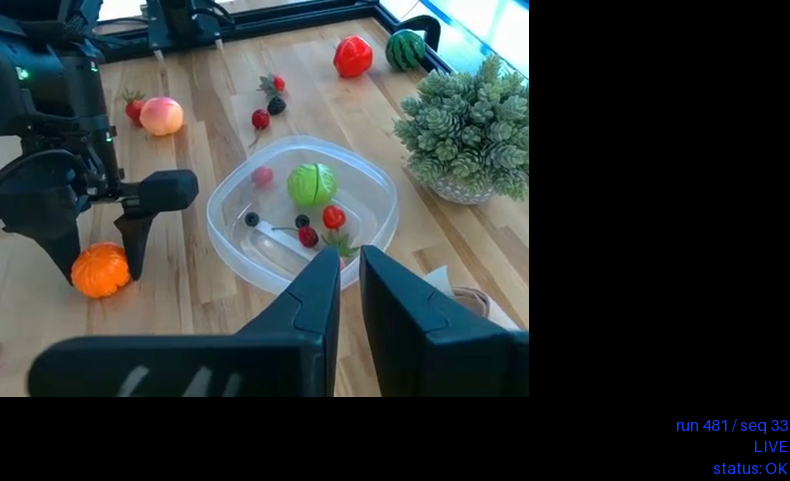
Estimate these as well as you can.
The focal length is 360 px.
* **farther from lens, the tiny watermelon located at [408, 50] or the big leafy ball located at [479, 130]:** The tiny watermelon
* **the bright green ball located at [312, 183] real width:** 55 mm
